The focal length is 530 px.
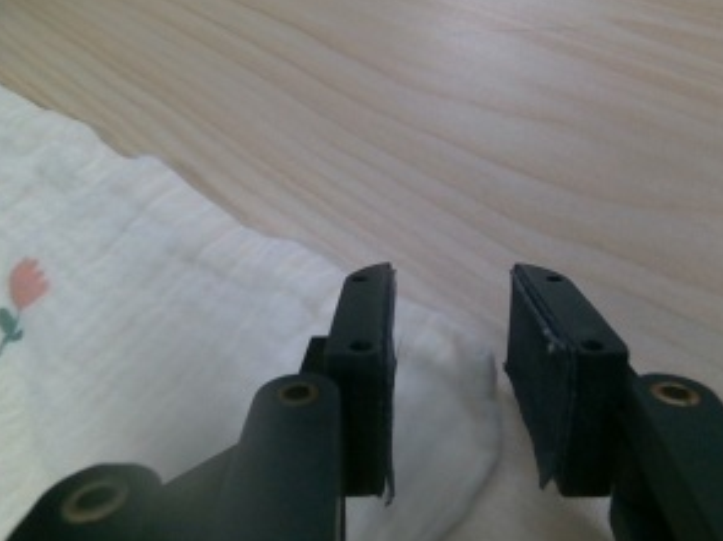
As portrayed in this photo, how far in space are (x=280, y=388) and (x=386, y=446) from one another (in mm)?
17

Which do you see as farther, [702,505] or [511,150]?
[511,150]

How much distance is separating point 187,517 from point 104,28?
232 millimetres

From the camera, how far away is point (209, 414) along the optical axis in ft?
0.42

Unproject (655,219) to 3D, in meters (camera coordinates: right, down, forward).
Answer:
(0.073, -0.013, 0.126)

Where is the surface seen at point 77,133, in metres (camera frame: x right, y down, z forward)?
(-0.099, -0.048, 0.196)

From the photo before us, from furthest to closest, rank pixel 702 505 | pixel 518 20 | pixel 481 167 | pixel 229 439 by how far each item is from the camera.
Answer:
pixel 518 20, pixel 481 167, pixel 229 439, pixel 702 505

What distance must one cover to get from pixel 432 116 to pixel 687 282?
8.5 cm

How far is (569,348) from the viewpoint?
70 mm

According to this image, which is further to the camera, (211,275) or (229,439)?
(211,275)

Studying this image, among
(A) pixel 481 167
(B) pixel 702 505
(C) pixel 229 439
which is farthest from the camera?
(A) pixel 481 167

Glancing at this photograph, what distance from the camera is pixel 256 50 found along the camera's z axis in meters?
0.20

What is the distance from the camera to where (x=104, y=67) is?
0.21 meters

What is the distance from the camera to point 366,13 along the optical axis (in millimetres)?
195

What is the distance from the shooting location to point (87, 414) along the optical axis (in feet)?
0.44

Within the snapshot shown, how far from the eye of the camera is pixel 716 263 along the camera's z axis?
0.381ft

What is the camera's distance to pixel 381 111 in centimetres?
16.7

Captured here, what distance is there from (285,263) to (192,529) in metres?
0.10

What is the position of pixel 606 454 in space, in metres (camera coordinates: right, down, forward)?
(0.034, 0.026, 0.071)

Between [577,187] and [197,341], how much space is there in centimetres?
10.6

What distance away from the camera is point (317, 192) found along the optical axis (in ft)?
0.51

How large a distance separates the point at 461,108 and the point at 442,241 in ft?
0.16

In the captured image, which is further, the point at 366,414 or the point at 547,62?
the point at 547,62
